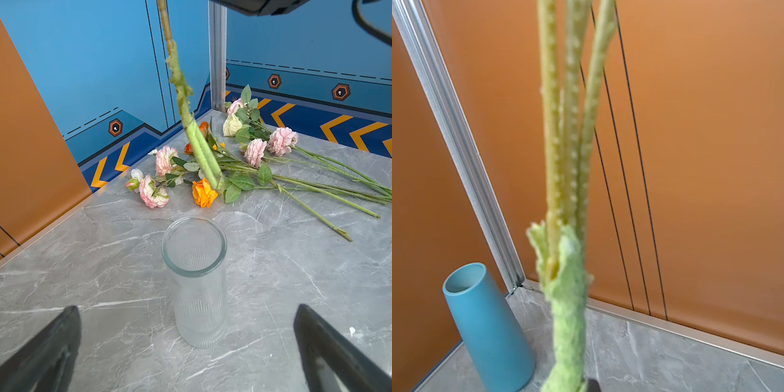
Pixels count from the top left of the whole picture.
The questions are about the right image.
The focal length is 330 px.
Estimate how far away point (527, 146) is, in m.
0.638
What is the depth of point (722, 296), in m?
0.546
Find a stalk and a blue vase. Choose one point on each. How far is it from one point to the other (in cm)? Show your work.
Stalk: at (568, 321), depth ≈ 7.2 cm
Blue vase: at (490, 331), depth ≈ 51.5 cm
Offset across the image ≈ 20.5 cm
Depth offset = 51.5 - 7.2 = 44.3 cm
Straight-line distance = √(offset across the image² + depth offset²) = √(20.5² + 44.3²) = 48.8 cm
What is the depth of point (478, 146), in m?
0.730
